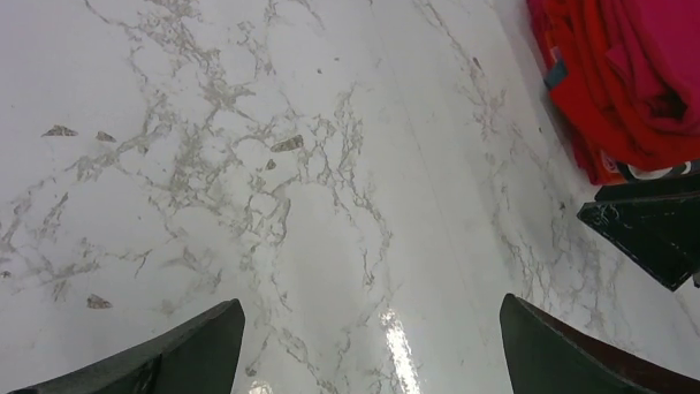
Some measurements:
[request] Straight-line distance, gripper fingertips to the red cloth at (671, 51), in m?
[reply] 0.399 meters from the fingertips.
